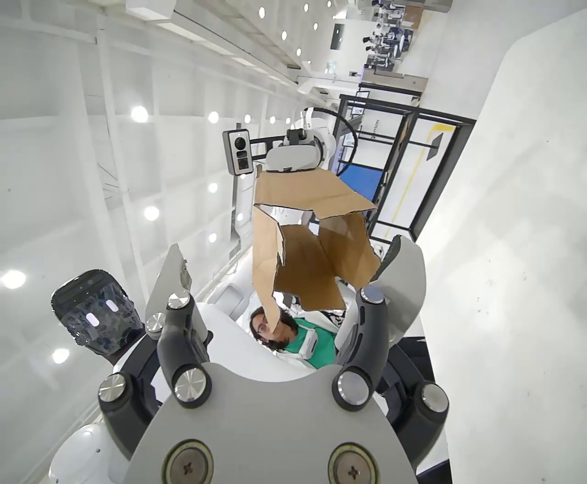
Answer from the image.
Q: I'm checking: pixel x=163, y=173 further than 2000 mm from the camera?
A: Yes
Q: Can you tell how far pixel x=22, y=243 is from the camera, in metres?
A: 2.353
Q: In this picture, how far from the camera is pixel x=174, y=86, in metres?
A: 3.436
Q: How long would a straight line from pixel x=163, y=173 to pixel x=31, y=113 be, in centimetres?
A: 176.8
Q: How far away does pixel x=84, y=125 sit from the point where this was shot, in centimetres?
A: 251.1
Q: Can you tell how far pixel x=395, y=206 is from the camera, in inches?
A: 129.5
